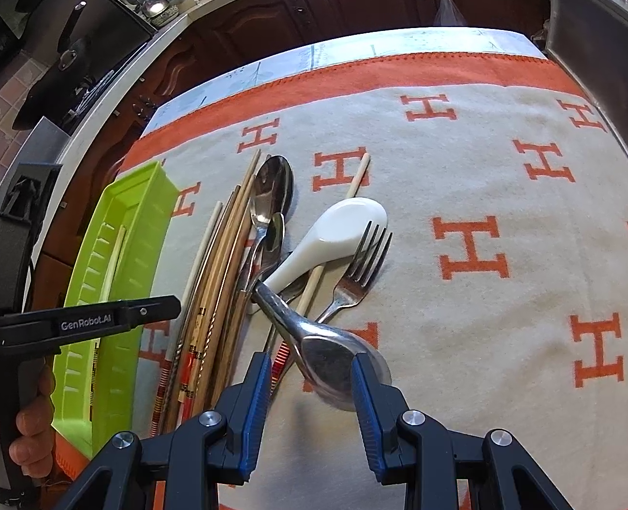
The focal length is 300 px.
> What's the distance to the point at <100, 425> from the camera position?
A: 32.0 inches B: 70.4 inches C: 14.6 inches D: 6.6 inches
D
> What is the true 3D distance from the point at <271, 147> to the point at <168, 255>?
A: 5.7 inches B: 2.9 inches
A
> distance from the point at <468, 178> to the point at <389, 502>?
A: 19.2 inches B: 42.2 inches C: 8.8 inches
C
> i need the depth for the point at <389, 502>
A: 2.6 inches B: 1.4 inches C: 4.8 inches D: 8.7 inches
C
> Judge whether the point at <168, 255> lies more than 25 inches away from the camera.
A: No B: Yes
A
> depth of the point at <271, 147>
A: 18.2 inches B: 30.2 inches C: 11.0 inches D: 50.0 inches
C
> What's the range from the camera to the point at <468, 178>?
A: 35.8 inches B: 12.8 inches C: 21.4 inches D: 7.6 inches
D
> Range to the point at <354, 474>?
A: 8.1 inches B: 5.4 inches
B
